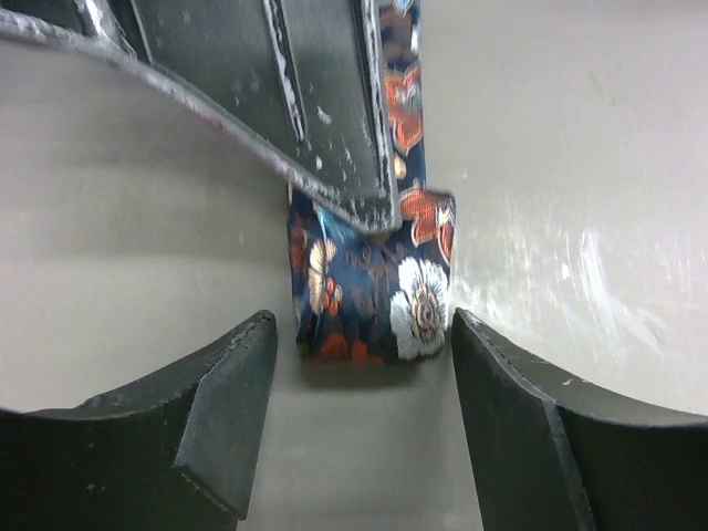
What's the camera depth reading for the spot at pixel (542, 197) (m)? Answer: The spot at pixel (542, 197) sits about 0.166 metres away.
Is the separation between the spot at pixel (122, 497) and the camera under 0.1 metres? Return a boolean. Answer: true
From the camera's viewpoint, is the spot at pixel (665, 64) closer in than the spot at pixel (358, 209)? Return a boolean. Answer: false
Of the two, the spot at pixel (63, 141) and the spot at pixel (330, 269), which is closest to the camera? Answer: I'd say the spot at pixel (330, 269).
Tell me the distance from the viewpoint to the spot at pixel (302, 103). Give it in m. Answer: That's 0.114 metres.
Please estimate how far the spot at pixel (542, 197) lies from the spot at pixel (665, 64). Give it in m. Answer: They're about 0.087 metres apart.
Give an estimate of the distance between the spot at pixel (63, 141) and the spot at pixel (302, 103). Give it in m. Answer: 0.119 metres
